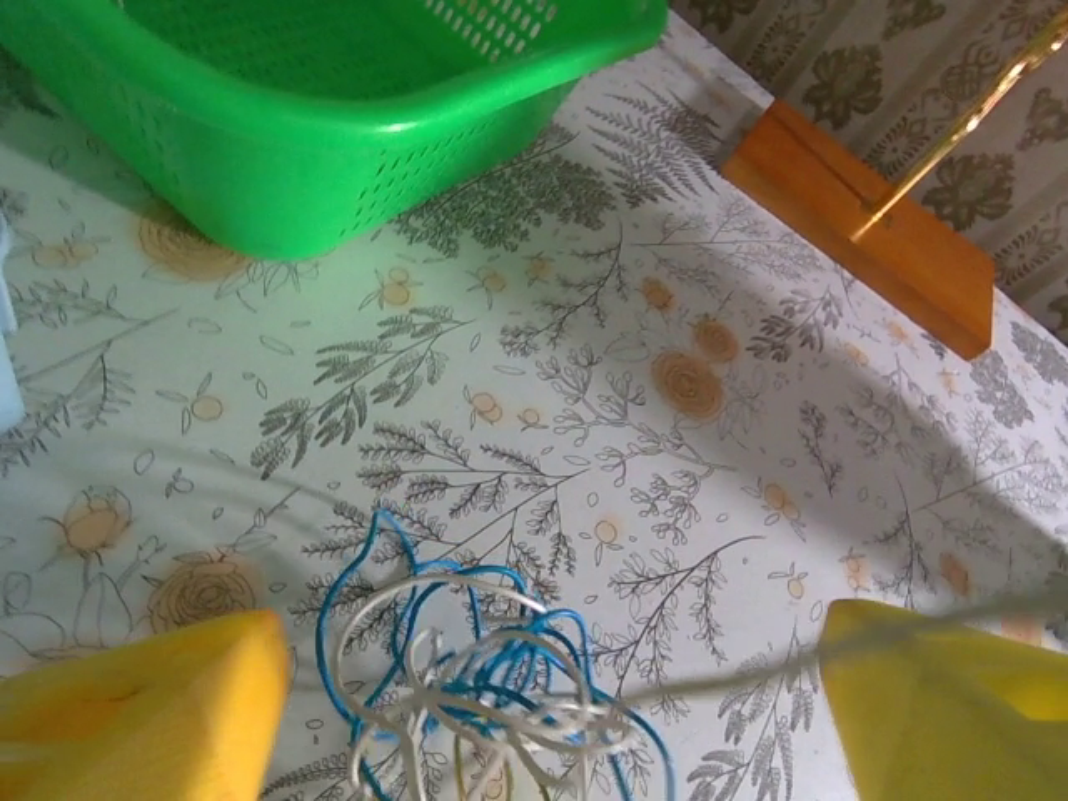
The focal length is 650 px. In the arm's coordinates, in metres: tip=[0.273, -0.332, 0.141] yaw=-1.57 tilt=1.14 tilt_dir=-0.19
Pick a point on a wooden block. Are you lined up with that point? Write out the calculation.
Wooden block: at (860, 226)
Spot straight below the gripper: (391, 763)
Error right in the image ≈ 0.267 m
Error up in the image ≈ 0.329 m
Image right, in the arm's axes = (cos(yaw), sin(yaw)) = (cos(-1.57), sin(-1.57)) = (0.001, -1.000)
Image up, in the arm's axes = (-sin(yaw), cos(yaw)) = (1.000, 0.001)
Move = error right × image right + error up × image up = 0.267 × (0.001, -1.000) + 0.329 × (1.000, 0.001) = (0.329, -0.267) m
Target = tip + move = (0.273, -0.332) + (0.329, -0.267) = (0.602, -0.599) m
Length of the move = √(0.329² + (-0.267)²) = 0.424 m
Lined up (within 0.02 m)? 0.424 ≥ 0.02, so no
